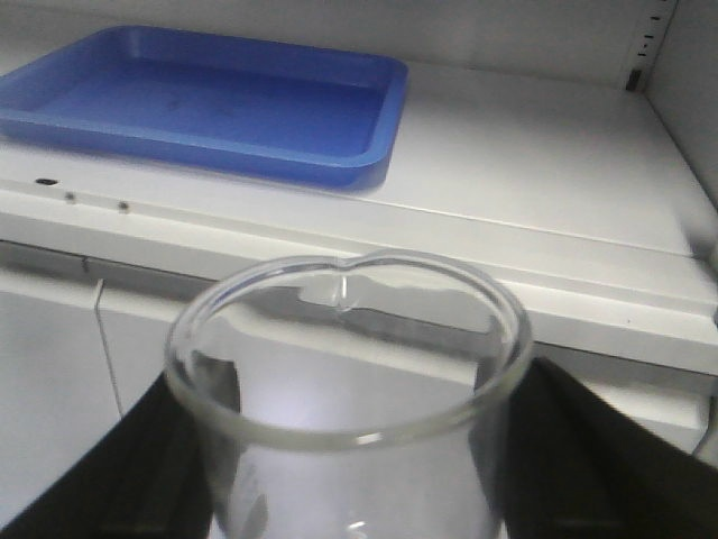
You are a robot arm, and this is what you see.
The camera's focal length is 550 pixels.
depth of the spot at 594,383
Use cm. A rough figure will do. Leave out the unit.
36
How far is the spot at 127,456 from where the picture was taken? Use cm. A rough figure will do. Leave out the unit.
8
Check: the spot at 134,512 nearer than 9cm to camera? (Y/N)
Y.
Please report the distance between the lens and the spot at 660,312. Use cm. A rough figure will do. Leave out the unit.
34
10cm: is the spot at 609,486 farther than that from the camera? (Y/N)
N.
